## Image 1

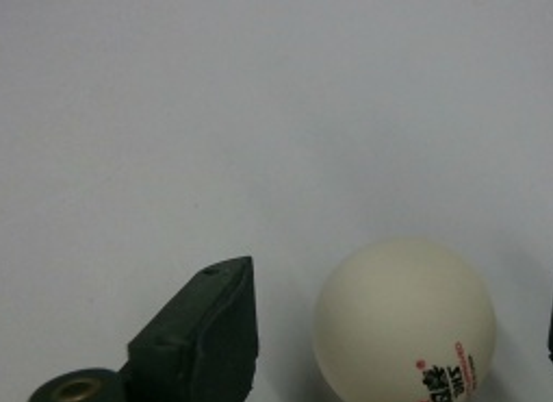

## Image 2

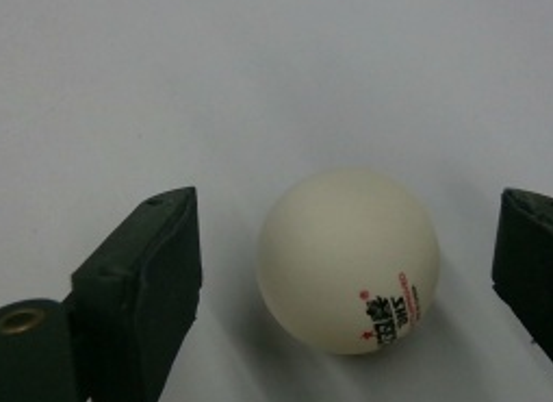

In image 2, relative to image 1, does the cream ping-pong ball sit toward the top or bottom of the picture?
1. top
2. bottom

1

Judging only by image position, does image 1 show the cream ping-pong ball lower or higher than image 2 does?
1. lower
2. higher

1

